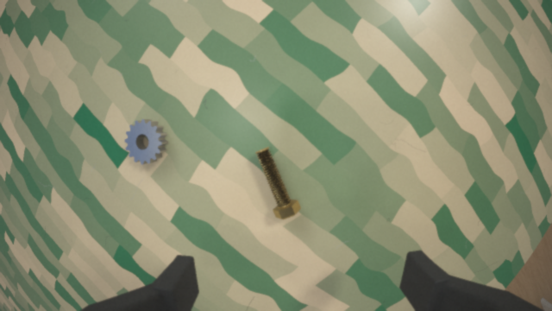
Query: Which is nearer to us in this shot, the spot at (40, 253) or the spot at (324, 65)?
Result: the spot at (324, 65)
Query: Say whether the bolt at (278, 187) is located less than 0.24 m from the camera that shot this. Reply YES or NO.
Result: YES
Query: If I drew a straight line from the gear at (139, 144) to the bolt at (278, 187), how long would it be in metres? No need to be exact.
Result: roughly 0.08 m
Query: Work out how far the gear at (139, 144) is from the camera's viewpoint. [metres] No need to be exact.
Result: roughly 0.13 m
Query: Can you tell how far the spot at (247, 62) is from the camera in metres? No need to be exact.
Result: roughly 0.13 m
